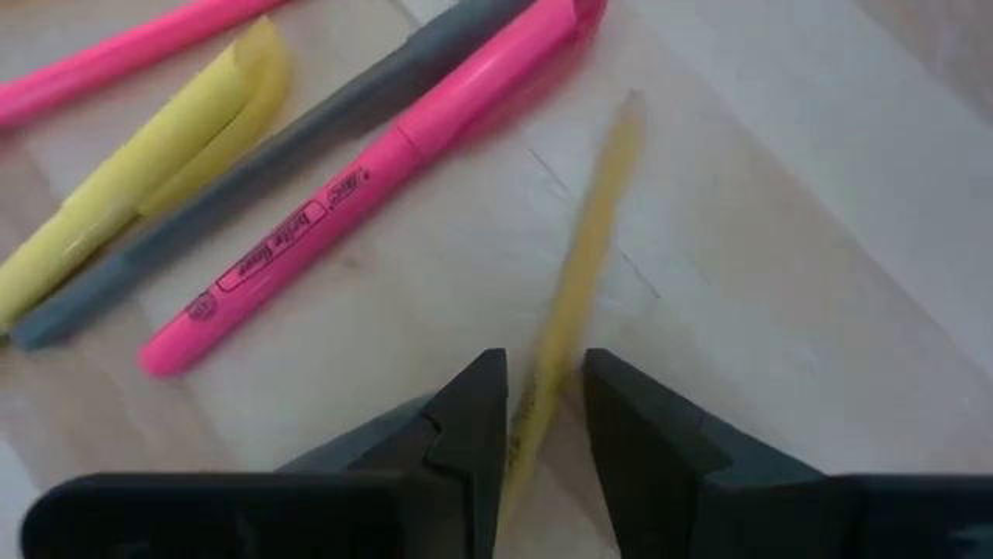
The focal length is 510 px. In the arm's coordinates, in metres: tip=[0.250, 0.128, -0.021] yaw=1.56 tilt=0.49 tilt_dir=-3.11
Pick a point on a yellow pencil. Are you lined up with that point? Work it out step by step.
Yellow pencil: at (577, 295)
Going straight down, the gripper lands at: (546, 368)
Error right in the picture ≈ 0.007 m
Error up in the picture ≈ 0.016 m
Picture right, in the arm's axes = (cos(yaw), sin(yaw)) = (cos(1.56), sin(1.56)) = (0.011, 1.000)
Picture up, in the arm's axes = (-sin(yaw), cos(yaw)) = (-1.000, 0.011)
Move = error right × picture right + error up × picture up = 0.007 × (0.011, 1.000) + 0.016 × (-1.000, 0.011) = (-0.016, 0.007) m
Goal = tip + move = (0.250, 0.128) + (-0.016, 0.007) = (0.234, 0.135) m
Distance to move = √((-0.016)² + 0.007²) = 0.017 m
Lined up (within 0.02 m)? 0.017 < 0.02, so yes
